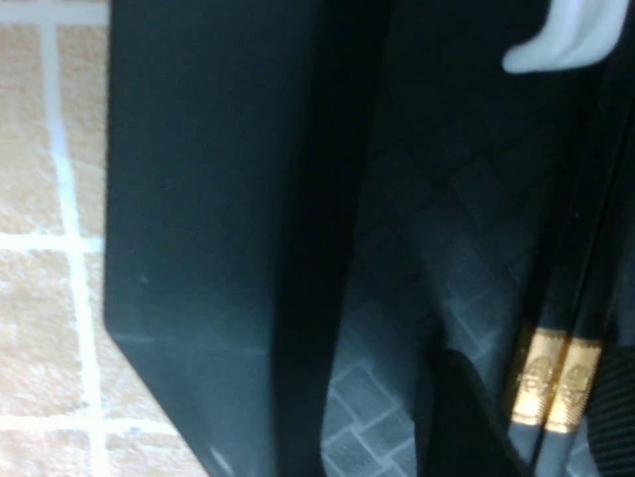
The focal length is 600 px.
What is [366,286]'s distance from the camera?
10.8 cm

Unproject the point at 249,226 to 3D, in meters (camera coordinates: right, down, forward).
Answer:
(-0.009, -0.001, 0.074)

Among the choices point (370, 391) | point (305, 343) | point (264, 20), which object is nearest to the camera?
point (264, 20)

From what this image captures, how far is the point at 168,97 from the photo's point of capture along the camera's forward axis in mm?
69

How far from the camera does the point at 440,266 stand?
0.108m

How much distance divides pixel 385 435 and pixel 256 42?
0.273 ft

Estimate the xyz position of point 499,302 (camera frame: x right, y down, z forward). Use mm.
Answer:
(33, 12, 109)

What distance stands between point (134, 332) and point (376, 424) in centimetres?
5.8

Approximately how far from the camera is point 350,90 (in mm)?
85

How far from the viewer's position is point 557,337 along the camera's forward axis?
0.350 ft

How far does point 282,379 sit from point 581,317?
0.179 feet

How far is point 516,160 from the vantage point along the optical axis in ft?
0.334

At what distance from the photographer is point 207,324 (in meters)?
0.080

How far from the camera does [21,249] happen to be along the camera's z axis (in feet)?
0.352

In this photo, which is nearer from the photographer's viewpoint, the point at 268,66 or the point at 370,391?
the point at 268,66

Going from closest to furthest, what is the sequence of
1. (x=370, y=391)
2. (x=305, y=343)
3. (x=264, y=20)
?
(x=264, y=20) → (x=305, y=343) → (x=370, y=391)

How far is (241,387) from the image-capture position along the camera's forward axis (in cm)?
8.6

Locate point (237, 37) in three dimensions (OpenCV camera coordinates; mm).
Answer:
(-9, -22, 67)

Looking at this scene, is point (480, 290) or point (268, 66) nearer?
point (268, 66)

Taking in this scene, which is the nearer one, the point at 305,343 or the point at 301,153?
the point at 301,153

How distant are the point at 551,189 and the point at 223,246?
2.33 inches

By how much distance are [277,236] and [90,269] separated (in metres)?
0.050
